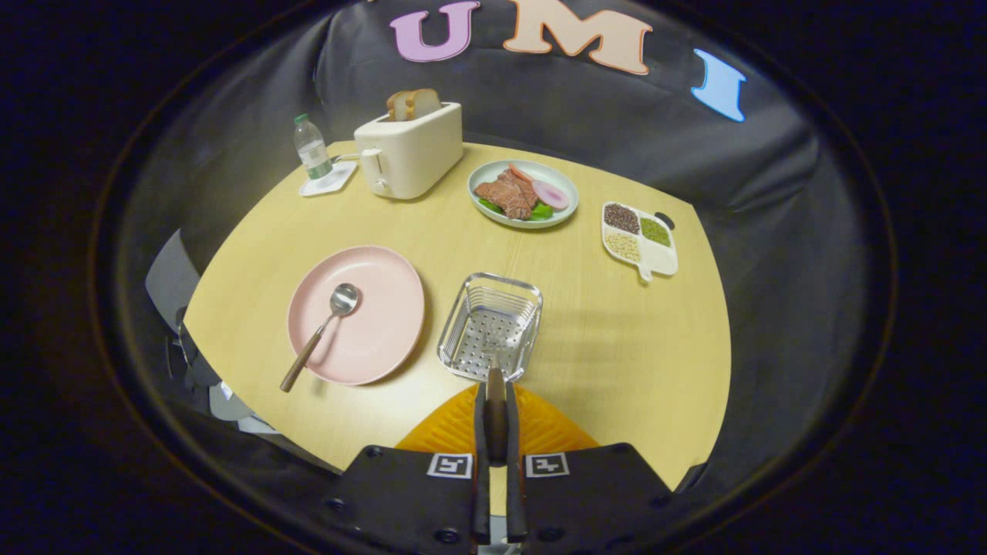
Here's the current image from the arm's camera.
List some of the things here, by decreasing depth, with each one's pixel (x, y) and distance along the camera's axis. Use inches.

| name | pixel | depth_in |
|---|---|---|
| white square coaster | [341, 172] | 18.0 |
| brown meat | [506, 196] | 15.0 |
| white divided tray | [654, 257] | 14.7 |
| white toaster | [402, 159] | 12.8 |
| spoon with wooden handle | [345, 297] | 11.6 |
| pink plate | [365, 345] | 10.9 |

